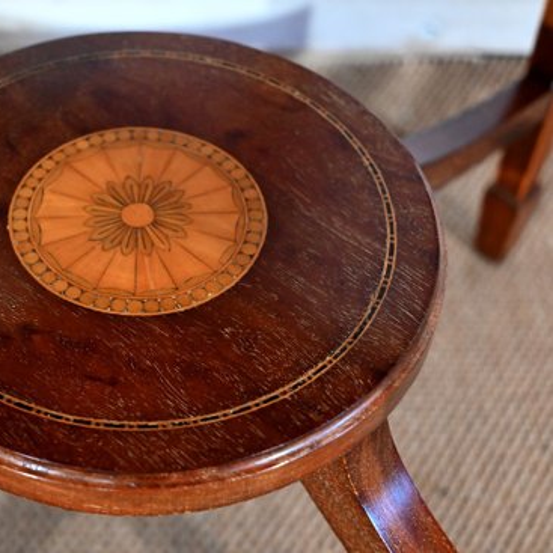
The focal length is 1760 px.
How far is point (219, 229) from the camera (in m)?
0.796
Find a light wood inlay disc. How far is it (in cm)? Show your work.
Pixel: (136, 222)
Endpoints: (9, 222), (265, 222)
Span in pixels = 265 - 9 = 256 px
Real span: about 11.6 cm
Distance = focal length * real span / span in pixels = 1760 * 11.6 / 256 = 79.8 cm
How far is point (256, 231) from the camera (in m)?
0.795
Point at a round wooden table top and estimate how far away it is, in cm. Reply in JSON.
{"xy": [136, 273], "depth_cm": 77.9}
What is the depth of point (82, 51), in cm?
87.8
